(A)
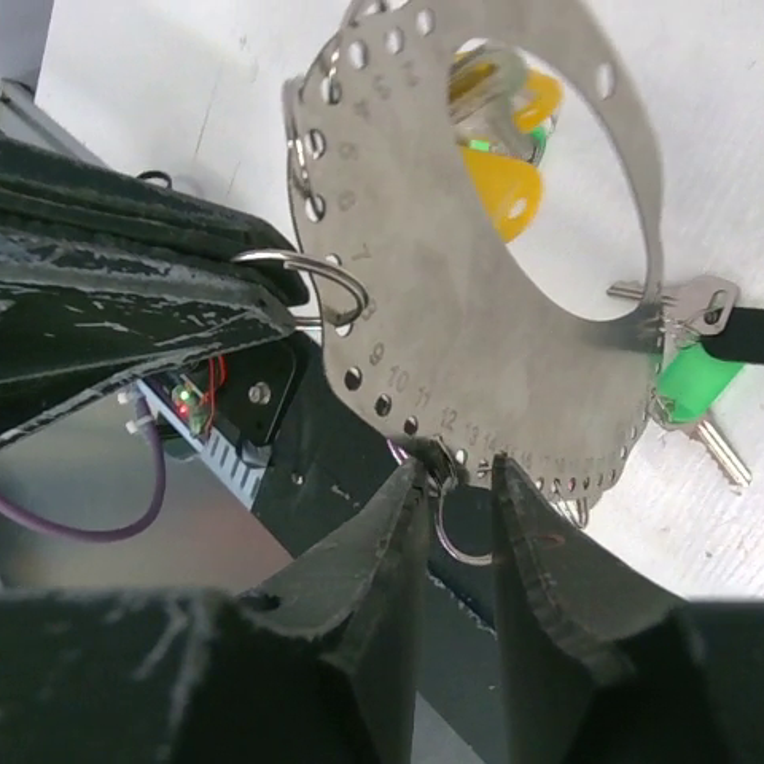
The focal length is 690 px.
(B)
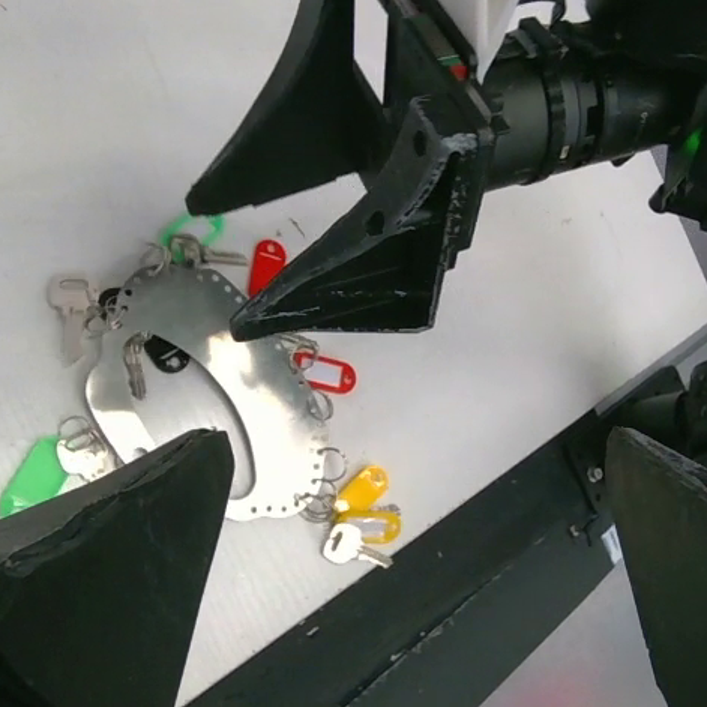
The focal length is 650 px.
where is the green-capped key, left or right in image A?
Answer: right
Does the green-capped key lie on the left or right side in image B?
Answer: left
